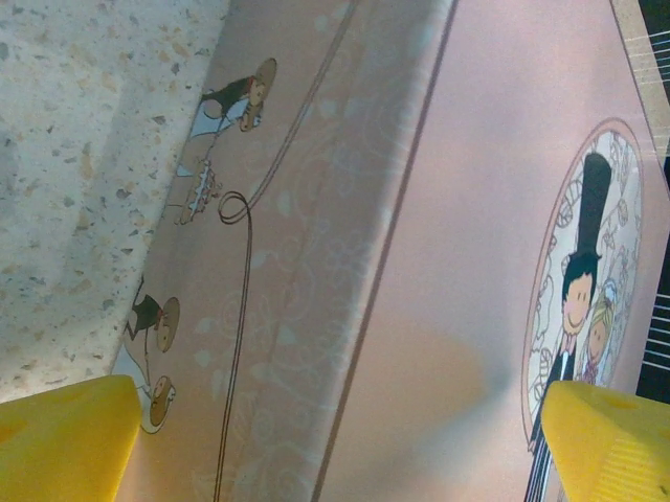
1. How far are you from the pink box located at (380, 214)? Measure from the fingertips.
5.1 cm from the fingertips.
